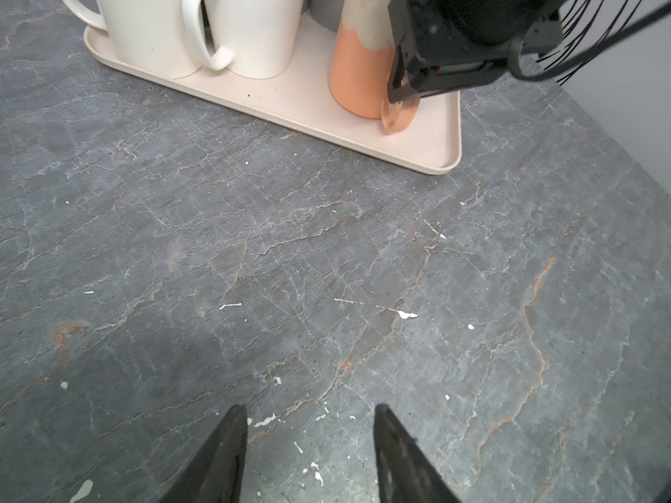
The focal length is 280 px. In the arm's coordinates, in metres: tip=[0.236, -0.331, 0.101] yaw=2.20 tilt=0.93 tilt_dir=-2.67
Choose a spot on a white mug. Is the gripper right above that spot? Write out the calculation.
White mug: at (253, 27)
Spot straight below the gripper: (277, 412)
Gap right in the picture: about -0.039 m
Gap up in the picture: about 0.286 m
Picture right, in the arm's axes = (cos(yaw), sin(yaw)) = (cos(2.20), sin(2.20)) = (-0.589, 0.808)
Picture up, in the arm's axes = (-sin(yaw), cos(yaw)) = (-0.808, -0.589)
Move = gap right * picture right + gap up * picture up = -0.039 * (-0.589, 0.808) + 0.286 * (-0.808, -0.589) = (-0.208, -0.200) m
New position = tip + move = (0.236, -0.331) + (-0.208, -0.200) = (0.028, -0.531) m
Distance to move = sqrt((-0.208)^2 + (-0.200)^2) = 0.289 m
Lined up (within 0.02 m)? 0.289 >= 0.02, so no
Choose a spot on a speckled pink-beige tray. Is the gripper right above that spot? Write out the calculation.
Speckled pink-beige tray: at (292, 100)
Spot straight below the gripper: (277, 412)
Gap right in the picture: about 0.004 m
Gap up in the picture: about 0.268 m
Picture right, in the arm's axes = (cos(yaw), sin(yaw)) = (cos(2.20), sin(2.20)) = (-0.589, 0.808)
Picture up, in the arm's axes = (-sin(yaw), cos(yaw)) = (-0.808, -0.589)
Move = gap right * picture right + gap up * picture up = 0.004 * (-0.589, 0.808) + 0.268 * (-0.808, -0.589) = (-0.219, -0.155) m
New position = tip + move = (0.236, -0.331) + (-0.219, -0.155) = (0.017, -0.486) m
Distance to move = sqrt((-0.219)^2 + (-0.155)^2) = 0.268 m
Lined up (within 0.02 m)? 0.268 >= 0.02, so no
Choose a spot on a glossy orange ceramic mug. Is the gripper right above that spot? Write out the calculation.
Glossy orange ceramic mug: at (365, 39)
Spot straight below the gripper: (277, 412)
Gap right in the picture: about 0.058 m
Gap up in the picture: about 0.270 m
Picture right, in the arm's axes = (cos(yaw), sin(yaw)) = (cos(2.20), sin(2.20)) = (-0.589, 0.808)
Picture up, in the arm's axes = (-sin(yaw), cos(yaw)) = (-0.808, -0.589)
Move = gap right * picture right + gap up * picture up = 0.058 * (-0.589, 0.808) + 0.270 * (-0.808, -0.589) = (-0.252, -0.112) m
New position = tip + move = (0.236, -0.331) + (-0.252, -0.112) = (-0.016, -0.443) m
Distance to move = sqrt((-0.252)^2 + (-0.112)^2) = 0.276 m
Lined up (within 0.02 m)? 0.276 >= 0.02, so no
